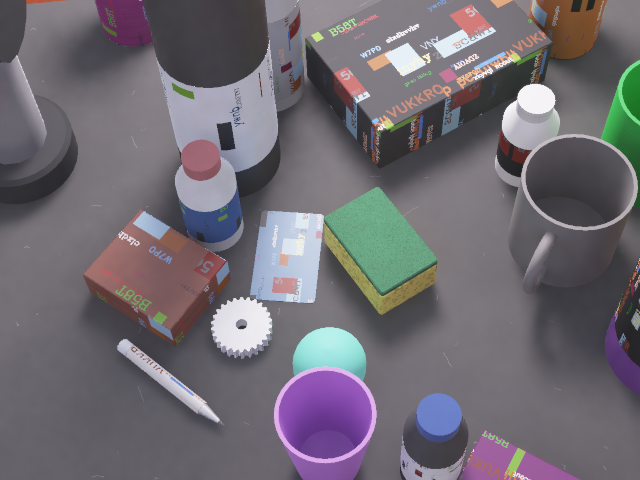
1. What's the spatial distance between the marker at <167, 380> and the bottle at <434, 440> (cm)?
23.4 centimeters
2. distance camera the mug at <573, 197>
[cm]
95.7 centimeters
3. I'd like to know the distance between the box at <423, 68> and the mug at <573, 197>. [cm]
17.0 centimeters
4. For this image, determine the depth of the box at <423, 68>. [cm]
97.0 centimeters
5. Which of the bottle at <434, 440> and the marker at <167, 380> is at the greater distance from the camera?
the marker
